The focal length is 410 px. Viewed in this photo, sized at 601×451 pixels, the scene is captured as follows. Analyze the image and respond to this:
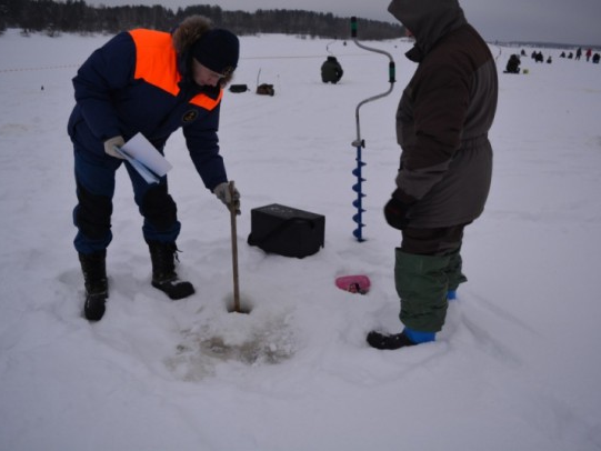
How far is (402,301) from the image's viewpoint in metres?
2.16

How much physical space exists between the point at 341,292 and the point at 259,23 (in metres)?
77.9

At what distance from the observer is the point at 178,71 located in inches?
82.1

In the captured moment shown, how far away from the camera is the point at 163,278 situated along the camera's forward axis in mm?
2783

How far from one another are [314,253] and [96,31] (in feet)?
142

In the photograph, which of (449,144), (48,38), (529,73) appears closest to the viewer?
(449,144)

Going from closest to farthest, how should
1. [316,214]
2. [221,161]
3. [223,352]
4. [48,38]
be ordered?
[223,352]
[221,161]
[316,214]
[48,38]

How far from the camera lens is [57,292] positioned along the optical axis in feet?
8.58

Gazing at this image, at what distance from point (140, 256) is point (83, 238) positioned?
79cm

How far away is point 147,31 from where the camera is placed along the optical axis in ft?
6.98

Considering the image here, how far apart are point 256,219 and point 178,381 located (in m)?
1.55

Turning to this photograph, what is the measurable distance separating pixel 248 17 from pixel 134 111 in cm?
7989

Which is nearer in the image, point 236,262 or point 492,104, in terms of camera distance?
point 492,104

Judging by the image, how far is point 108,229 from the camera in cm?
252

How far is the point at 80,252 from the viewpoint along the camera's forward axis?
8.18ft

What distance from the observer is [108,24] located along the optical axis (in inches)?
1612

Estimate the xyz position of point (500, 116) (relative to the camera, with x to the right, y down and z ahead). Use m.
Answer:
(4.55, -2.49, 9.50)

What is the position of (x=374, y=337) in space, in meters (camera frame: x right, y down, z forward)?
(0.42, 0.63, 2.31)

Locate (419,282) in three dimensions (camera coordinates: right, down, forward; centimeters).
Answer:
(58, 28, 204)

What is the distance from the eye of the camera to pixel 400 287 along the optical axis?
2.11 metres

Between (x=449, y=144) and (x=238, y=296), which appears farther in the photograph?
(x=238, y=296)

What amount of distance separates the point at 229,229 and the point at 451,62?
8.27 feet

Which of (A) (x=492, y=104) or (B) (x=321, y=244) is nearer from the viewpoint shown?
(A) (x=492, y=104)
